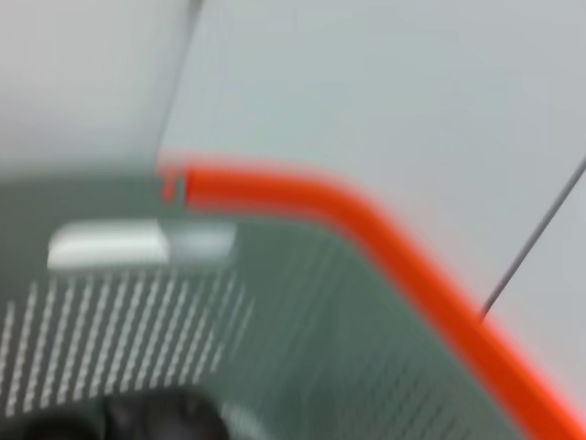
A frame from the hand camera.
camera distance difference the spot at x=262, y=6 vs the spot at x=350, y=261 = 4.2 in
